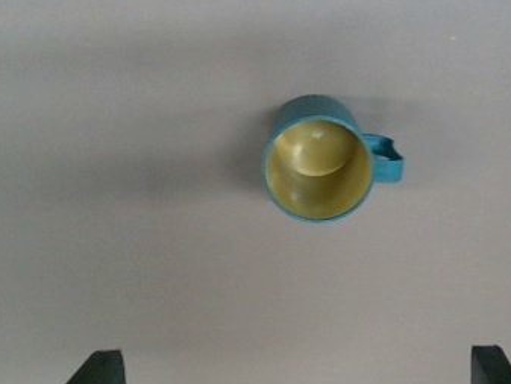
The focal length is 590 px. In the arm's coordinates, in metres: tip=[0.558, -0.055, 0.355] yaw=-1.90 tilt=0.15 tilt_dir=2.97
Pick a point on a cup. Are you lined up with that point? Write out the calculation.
Cup: pixel (322, 163)
Spot straight below the gripper: (310, 108)
Gap right in the picture: about 0.010 m
Gap up in the picture: about -0.046 m
Picture right, in the arm's axes = (cos(yaw), sin(yaw)) = (cos(-1.90), sin(-1.90)) = (-0.323, -0.946)
Picture up, in the arm's axes = (-sin(yaw), cos(yaw)) = (0.946, -0.323)
Move = gap right * picture right + gap up * picture up = 0.010 * (-0.323, -0.946) + (-0.046) * (0.946, -0.323) = (-0.047, 0.005) m
Target = tip + move = (0.558, -0.055) + (-0.047, 0.005) = (0.511, -0.050) m
Length of the move = sqrt((-0.047)^2 + 0.005^2) = 0.047 m
Lined up (within 0.02 m)? 0.047 >= 0.02, so no
